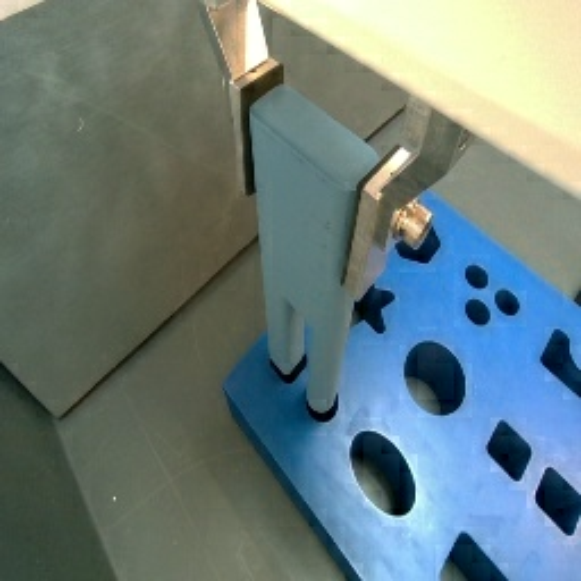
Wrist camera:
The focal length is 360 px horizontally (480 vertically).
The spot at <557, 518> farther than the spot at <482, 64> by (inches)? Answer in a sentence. Taking the spot at <482, 64> as the reference, the spot at <557, 518> is farther away by 7 inches.
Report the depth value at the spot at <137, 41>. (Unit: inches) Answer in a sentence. The estimated depth of the spot at <137, 41> from the camera is 11 inches.
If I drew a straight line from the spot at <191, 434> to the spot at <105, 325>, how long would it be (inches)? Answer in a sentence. Measured in 3D, the distance from the spot at <191, 434> to the spot at <105, 325> is 4 inches.
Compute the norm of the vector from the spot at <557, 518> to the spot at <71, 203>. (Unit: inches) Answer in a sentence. The straight-line distance between the spot at <557, 518> and the spot at <71, 203> is 15 inches.
